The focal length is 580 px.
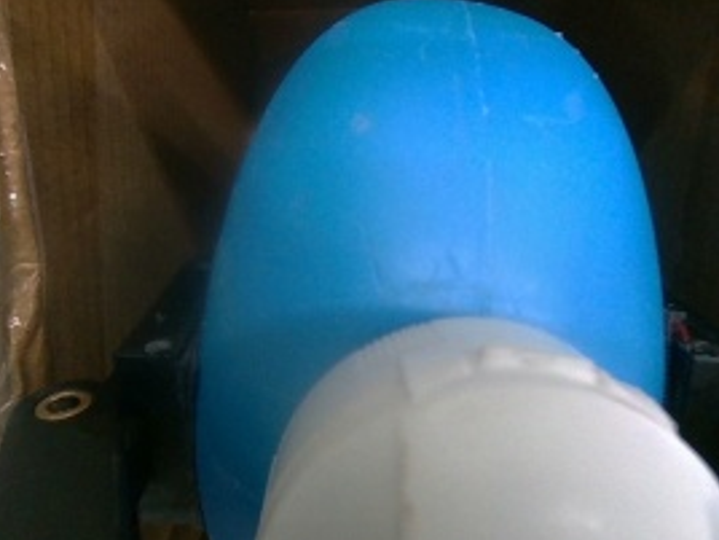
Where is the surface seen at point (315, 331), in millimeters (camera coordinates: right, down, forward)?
(-6, 8, 72)

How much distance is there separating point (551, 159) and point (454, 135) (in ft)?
0.043

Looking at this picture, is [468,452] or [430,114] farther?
[430,114]

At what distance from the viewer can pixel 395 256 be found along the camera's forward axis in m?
0.071

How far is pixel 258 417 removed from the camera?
75 mm

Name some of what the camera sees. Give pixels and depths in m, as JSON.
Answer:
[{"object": "ribbed white cap", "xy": [489, 468], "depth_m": 0.050}]

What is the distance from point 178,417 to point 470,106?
56mm

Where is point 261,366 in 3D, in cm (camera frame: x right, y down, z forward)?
(-1.3, 1.2, 7.5)

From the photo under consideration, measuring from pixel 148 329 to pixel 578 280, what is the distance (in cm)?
5.9

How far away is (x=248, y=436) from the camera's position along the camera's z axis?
0.076 m

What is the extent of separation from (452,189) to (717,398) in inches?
1.84

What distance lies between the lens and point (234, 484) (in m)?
0.078

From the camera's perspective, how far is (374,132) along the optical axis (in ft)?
0.239

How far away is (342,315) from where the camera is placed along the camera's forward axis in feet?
0.234

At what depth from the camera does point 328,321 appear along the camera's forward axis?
2.83 inches

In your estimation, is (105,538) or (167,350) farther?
(167,350)

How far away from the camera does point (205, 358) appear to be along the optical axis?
0.080 m
